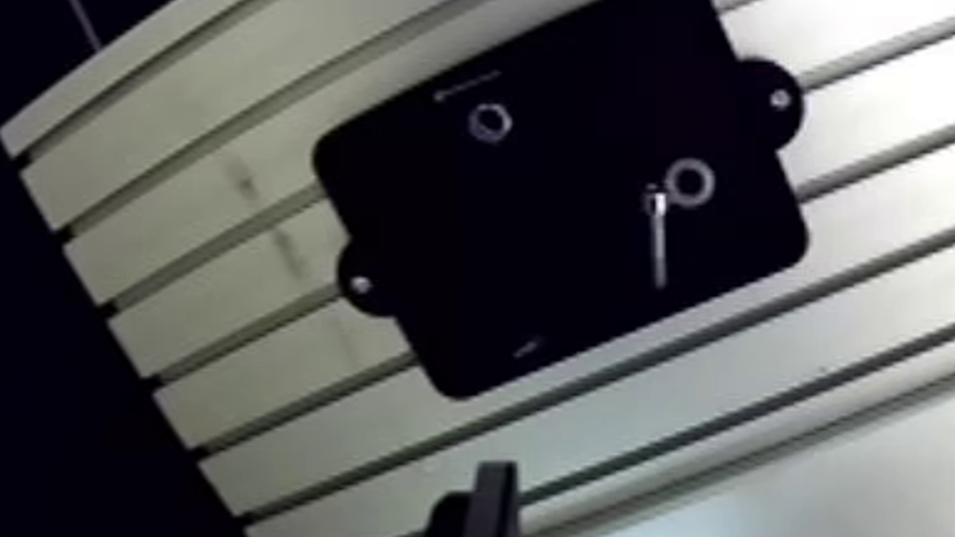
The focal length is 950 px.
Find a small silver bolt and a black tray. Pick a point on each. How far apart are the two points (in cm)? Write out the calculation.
Small silver bolt: pixel (659, 238), depth ≈ 44.4 cm
Black tray: pixel (503, 270), depth ≈ 45.5 cm
Difference in the image plane ≈ 7.5 cm
Depth difference = 45.5 - 44.4 = 1.1 cm
Straight-line distance = sqrt(difference in the image plane^2 + depth difference^2) = sqrt(7.5^2 + 1.1^2) = 7.6 cm
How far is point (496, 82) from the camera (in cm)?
41.9
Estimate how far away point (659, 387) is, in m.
0.491
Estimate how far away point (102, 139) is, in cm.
44.5
